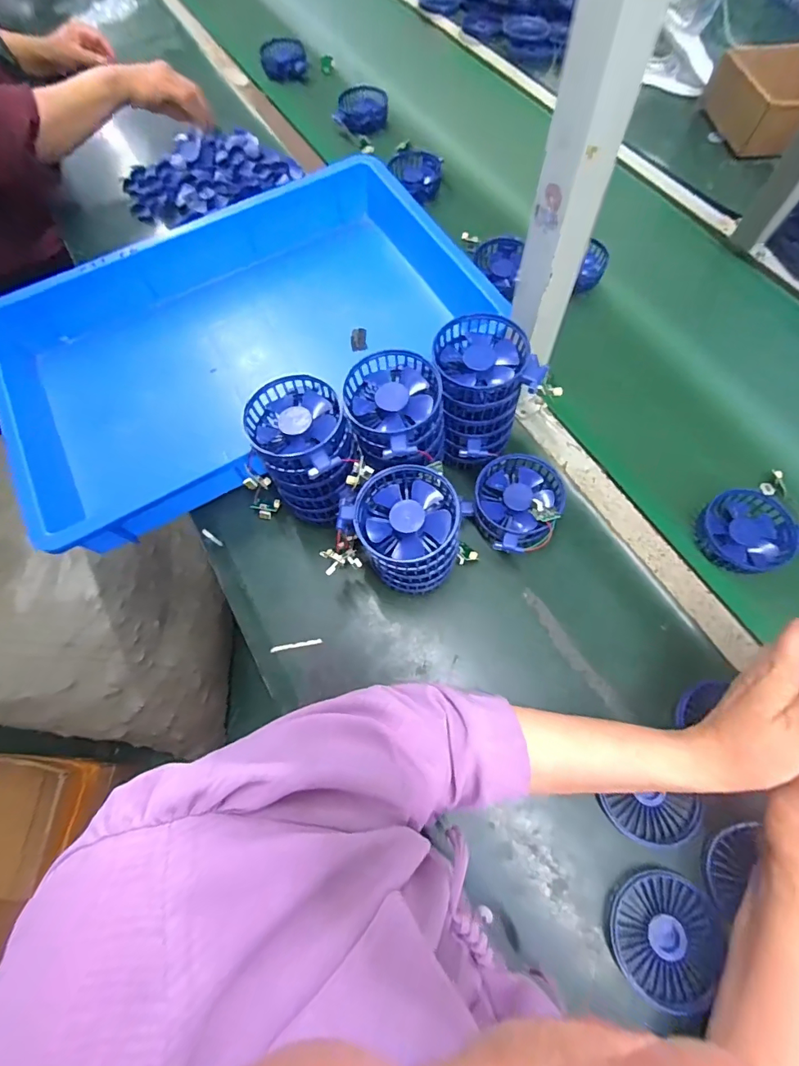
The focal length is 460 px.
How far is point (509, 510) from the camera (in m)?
0.47
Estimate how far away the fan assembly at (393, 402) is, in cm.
42.1
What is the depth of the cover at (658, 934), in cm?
37.1
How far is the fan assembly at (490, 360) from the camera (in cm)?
43.7
